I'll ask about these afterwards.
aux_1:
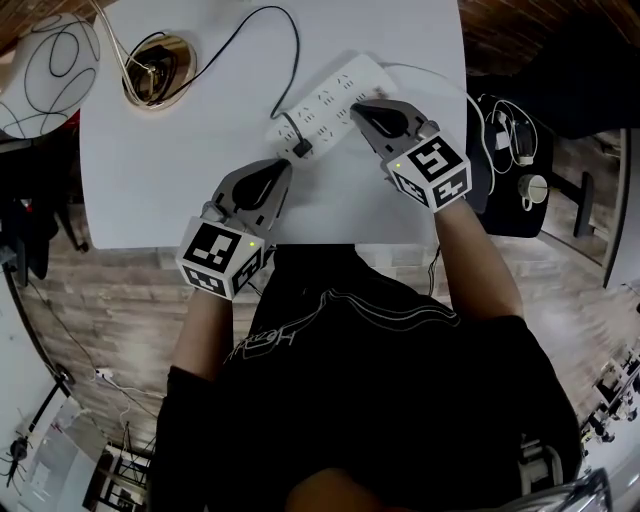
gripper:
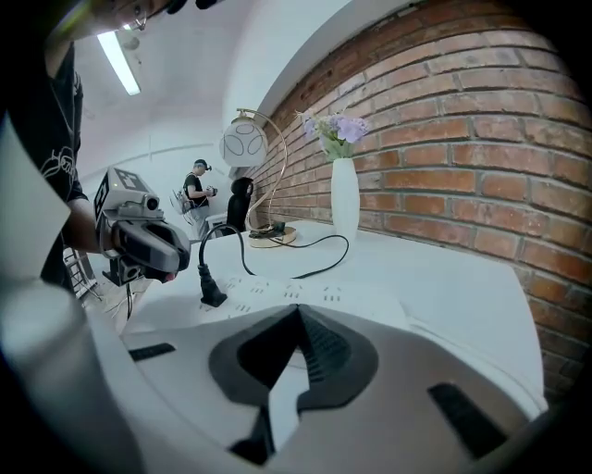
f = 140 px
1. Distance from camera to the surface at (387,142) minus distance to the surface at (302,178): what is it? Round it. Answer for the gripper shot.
-38 centimetres.
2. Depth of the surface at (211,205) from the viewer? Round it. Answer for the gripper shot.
232 centimetres.
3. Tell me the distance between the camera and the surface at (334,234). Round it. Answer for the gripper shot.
44 centimetres.
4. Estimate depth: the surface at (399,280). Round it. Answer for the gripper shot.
18 centimetres.
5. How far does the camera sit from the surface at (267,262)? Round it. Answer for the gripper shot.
30 centimetres.
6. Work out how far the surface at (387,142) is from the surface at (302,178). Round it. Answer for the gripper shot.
44 centimetres.
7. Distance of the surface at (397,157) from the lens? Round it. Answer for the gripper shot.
29 centimetres.
